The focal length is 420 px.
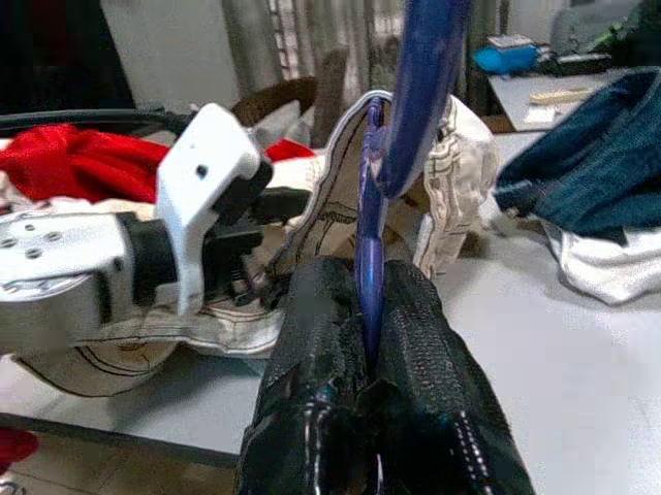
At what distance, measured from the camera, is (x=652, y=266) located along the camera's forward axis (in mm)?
302

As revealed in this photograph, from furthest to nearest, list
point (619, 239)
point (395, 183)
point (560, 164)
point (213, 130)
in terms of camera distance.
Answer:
point (560, 164), point (619, 239), point (213, 130), point (395, 183)

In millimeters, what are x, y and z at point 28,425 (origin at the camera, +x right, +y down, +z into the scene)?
(-203, 123, 286)

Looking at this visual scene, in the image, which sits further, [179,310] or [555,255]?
[555,255]

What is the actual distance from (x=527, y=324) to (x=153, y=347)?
263 millimetres

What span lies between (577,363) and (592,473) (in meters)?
0.077

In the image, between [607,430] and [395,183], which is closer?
[395,183]

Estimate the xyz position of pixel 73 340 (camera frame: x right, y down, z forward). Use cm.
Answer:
(-12.1, 4.6, 19.9)

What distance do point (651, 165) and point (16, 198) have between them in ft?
1.964

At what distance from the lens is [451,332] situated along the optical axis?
6.8cm

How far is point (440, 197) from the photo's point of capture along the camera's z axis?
0.853ft

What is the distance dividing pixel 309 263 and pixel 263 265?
0.198 metres

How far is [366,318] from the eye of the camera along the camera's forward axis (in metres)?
0.073

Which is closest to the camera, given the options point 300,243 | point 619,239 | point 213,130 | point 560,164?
point 213,130

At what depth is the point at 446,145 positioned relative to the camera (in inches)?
10.01

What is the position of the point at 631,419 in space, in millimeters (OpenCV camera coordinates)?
(164, 95, 227)

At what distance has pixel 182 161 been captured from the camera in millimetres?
213

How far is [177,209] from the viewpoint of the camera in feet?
0.688

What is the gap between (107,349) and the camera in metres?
0.265

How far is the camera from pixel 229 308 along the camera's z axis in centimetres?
26.7

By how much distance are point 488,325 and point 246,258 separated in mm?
183

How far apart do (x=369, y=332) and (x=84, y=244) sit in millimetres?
183

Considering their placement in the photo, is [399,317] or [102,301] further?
[102,301]
